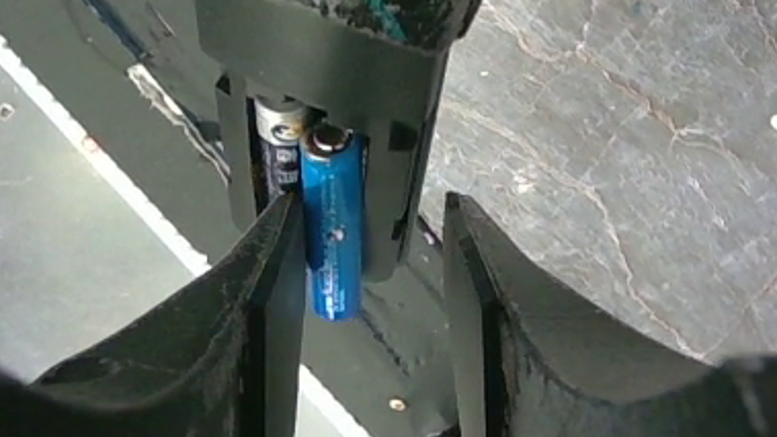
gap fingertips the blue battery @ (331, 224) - 1cm
